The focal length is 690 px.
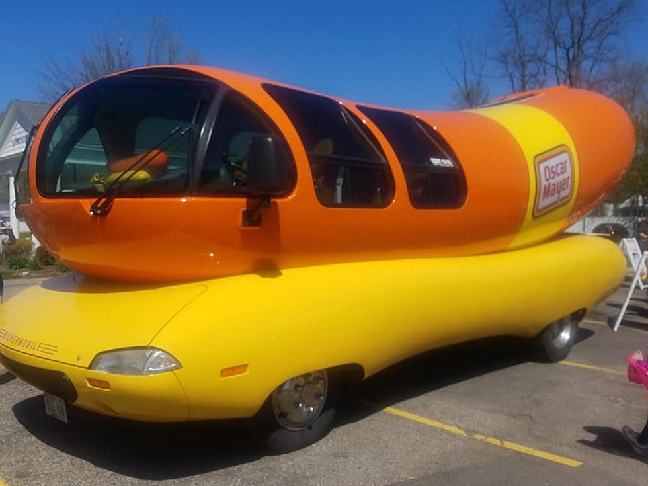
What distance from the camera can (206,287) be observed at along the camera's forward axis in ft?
14.4

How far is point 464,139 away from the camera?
6500 mm

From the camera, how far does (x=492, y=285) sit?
6137 mm

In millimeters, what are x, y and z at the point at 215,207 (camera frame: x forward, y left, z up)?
(4312, 680, 219)

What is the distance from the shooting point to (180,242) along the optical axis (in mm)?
4312

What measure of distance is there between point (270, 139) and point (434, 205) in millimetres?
2105

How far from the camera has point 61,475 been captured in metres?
4.29

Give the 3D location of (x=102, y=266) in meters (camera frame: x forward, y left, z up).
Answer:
(4.63, 1.48, -0.16)

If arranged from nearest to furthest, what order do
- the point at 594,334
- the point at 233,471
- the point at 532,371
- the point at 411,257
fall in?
the point at 233,471, the point at 411,257, the point at 532,371, the point at 594,334

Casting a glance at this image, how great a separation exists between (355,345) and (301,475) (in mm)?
964

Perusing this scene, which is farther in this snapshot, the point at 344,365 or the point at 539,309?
the point at 539,309

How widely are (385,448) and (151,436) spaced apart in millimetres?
1706

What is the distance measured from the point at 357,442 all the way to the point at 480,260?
7.25 feet

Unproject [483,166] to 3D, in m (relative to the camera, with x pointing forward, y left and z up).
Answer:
(6.45, -1.49, 0.72)

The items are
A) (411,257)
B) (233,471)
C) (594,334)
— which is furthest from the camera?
(594,334)

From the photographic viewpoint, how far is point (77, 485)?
413cm

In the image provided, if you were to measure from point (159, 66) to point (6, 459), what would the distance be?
287 cm

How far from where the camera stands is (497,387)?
644 centimetres

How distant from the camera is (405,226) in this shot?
18.4ft

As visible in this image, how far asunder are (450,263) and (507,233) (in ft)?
3.71

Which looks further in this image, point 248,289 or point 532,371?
point 532,371

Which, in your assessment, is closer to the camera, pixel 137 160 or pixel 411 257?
pixel 137 160

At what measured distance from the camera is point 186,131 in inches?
174
